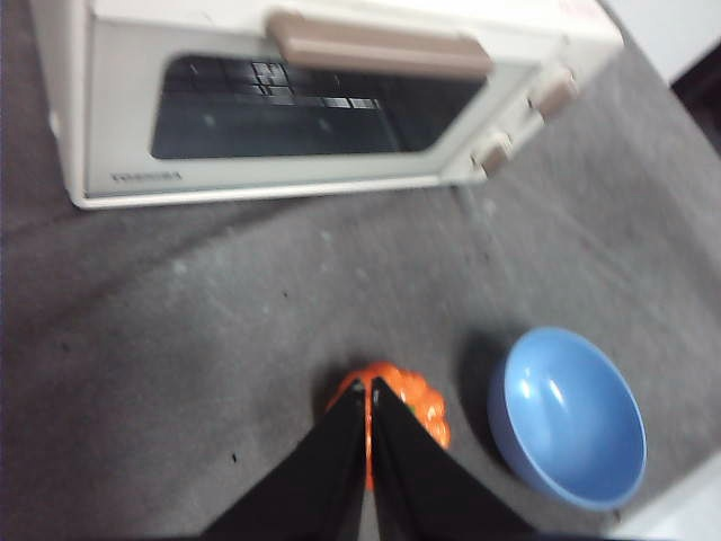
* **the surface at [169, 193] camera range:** 352 mm
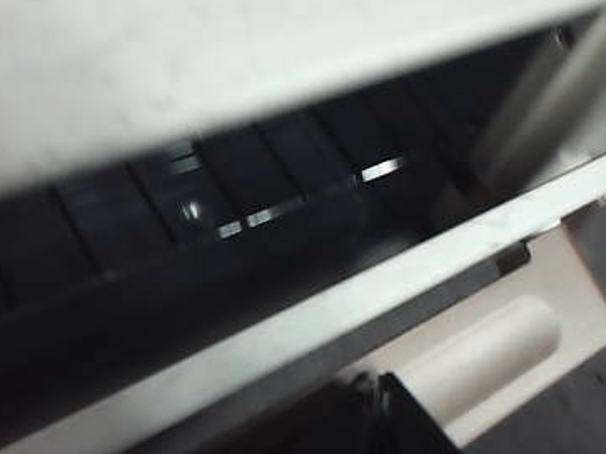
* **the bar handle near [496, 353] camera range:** 184 mm
